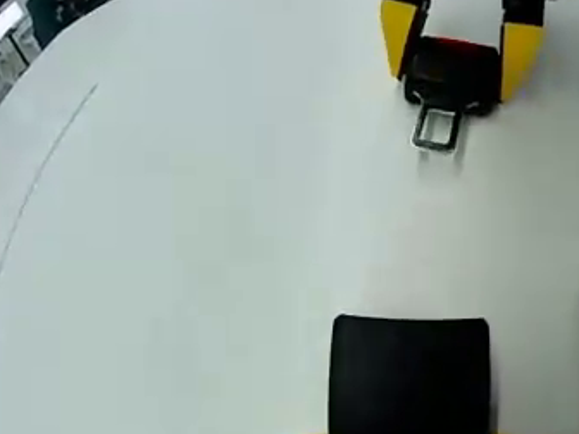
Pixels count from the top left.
Query: What depth does the camera see the surface at (562, 329) at (centimetres)?
Result: 10.7
Query: What depth does the camera see the surface at (121, 147) at (centimetres)?
Result: 25.3
Query: What depth does the camera see the surface at (379, 390) at (centimetres)?
Result: 9.1
Query: What depth does the camera see the surface at (355, 86) at (centimetres)?
Result: 20.7
